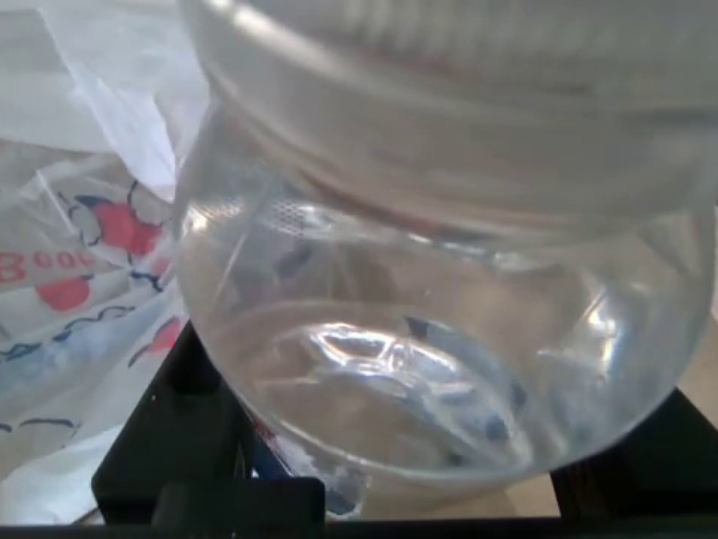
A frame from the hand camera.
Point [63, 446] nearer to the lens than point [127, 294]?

yep

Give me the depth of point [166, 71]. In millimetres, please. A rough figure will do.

282 millimetres

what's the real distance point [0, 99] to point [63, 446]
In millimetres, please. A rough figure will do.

207 millimetres

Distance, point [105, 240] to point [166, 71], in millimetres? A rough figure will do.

109 millimetres

